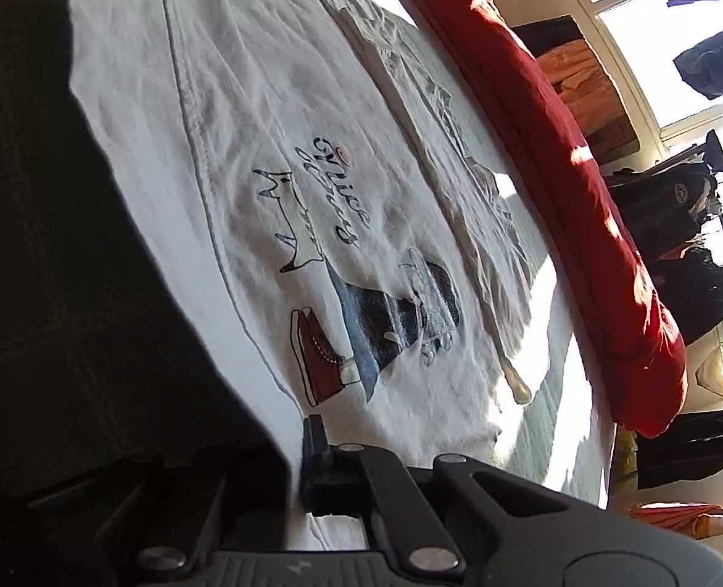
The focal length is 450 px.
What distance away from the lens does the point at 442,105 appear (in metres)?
0.54

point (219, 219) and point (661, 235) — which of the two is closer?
point (219, 219)

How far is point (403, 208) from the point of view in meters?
0.33

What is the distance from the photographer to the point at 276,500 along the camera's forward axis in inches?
3.47

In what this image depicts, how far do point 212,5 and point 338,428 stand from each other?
0.870 feet

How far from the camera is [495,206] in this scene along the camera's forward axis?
550 millimetres

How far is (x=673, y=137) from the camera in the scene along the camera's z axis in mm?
1967

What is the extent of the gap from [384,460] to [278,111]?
0.714ft

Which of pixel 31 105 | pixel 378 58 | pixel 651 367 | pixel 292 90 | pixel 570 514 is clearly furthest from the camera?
pixel 651 367

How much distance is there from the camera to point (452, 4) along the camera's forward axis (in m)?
0.78

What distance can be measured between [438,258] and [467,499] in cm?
28.2

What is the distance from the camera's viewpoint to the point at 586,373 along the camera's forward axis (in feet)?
2.49

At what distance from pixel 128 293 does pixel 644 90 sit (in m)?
2.68

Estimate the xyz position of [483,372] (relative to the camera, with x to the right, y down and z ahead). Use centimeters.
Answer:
(9.5, 6.0, 34.5)

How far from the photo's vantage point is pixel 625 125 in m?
1.59

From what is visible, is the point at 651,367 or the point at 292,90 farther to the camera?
the point at 651,367

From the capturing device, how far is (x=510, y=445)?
36.4cm

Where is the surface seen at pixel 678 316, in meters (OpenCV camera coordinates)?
(1.517, 0.081, 1.808)

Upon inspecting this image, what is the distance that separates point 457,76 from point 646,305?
1.977 feet

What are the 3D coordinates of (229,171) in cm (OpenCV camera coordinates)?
(-6.1, -5.8, 20.6)

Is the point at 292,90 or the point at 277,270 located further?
the point at 292,90

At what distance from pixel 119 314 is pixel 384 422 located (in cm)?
14.7

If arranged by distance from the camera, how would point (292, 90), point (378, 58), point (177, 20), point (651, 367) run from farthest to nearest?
point (651, 367) → point (378, 58) → point (292, 90) → point (177, 20)
